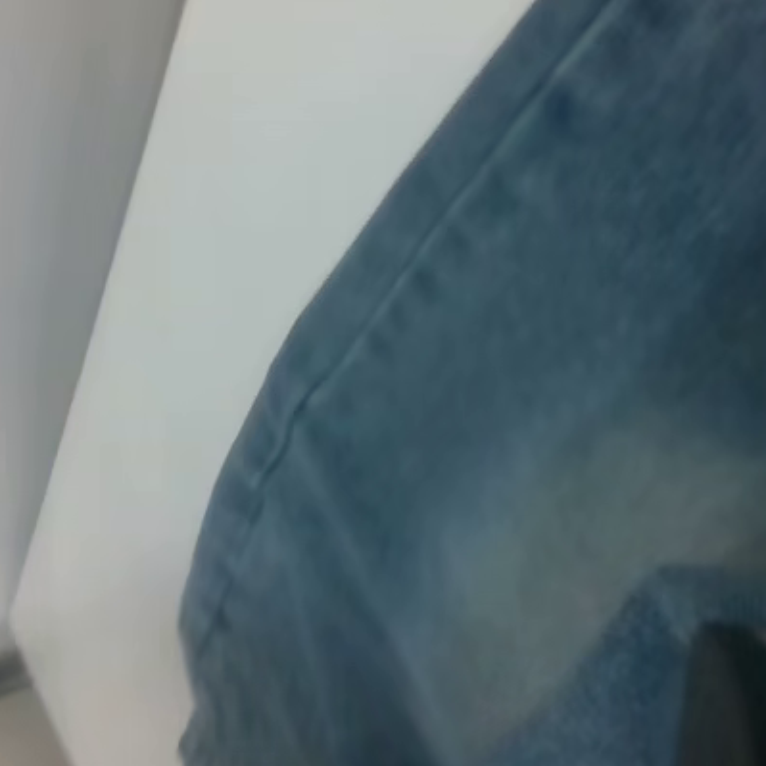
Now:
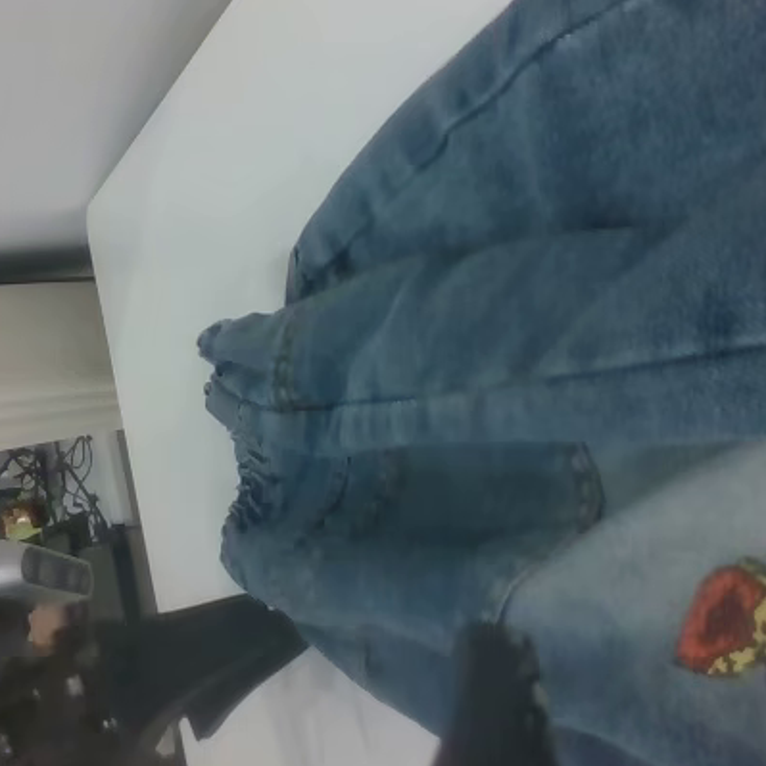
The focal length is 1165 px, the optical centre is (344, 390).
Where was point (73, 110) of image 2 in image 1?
out of view
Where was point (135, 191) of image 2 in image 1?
[43, 590]
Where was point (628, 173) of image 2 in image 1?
[402, 499]
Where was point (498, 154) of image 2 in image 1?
[304, 503]
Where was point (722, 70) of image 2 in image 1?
[432, 405]
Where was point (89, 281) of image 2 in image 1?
[29, 687]
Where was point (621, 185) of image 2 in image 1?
[401, 509]
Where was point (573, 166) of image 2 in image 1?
[360, 501]
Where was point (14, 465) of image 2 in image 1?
out of view
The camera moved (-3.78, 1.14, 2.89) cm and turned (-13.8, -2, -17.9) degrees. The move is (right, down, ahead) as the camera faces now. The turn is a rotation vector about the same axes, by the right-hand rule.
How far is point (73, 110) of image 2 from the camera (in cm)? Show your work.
Match in image 1: out of view, so can't triangulate
Depth by eye ≈ 64.6 cm
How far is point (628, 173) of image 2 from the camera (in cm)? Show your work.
Match in image 1: (402, 499)
Lens distortion: small
With the camera's turn undone = (402, 499) rotated by (13.8, 2, 17.9) degrees = (450, 240)
Shift in x = 450 - 628 = -178 px
Pixels from centre = 450 - 344 = 106 px
Depth = (focal length × move right - pixels from centre × move ahead) / shift = (1165 × (-3.78) - 106 × 2.89) / (-178) = (-4403.7 - 306.34) / (-178) = -4710.04 / (-178) = 26.5 cm
